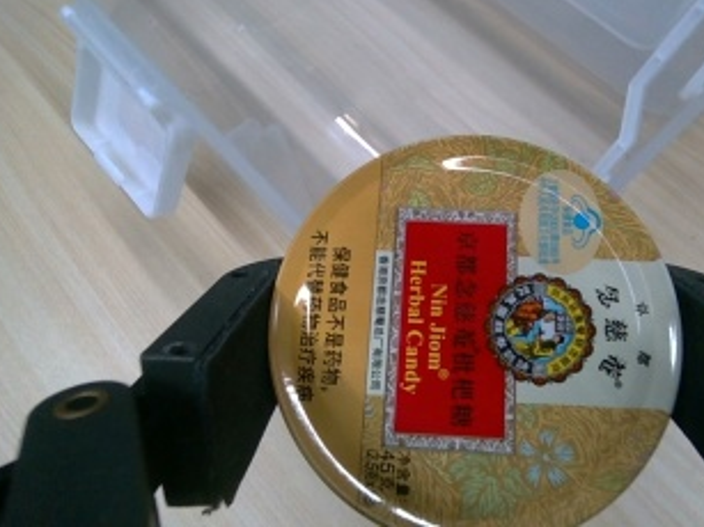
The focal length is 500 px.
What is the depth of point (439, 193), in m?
0.078
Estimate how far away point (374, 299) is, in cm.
7.5
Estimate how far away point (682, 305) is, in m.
0.080
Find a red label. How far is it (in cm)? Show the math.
Position in the image: (450, 386)
Opposite edges: (449, 433), (457, 222)
Size in the image = √((457 − 449)² + (433 − 222)²) = 211 px
Real size ≈ 3.1 cm
Depth = focal length × real size / size in the image = 500 × 3.1 / 211 = 7.3 cm
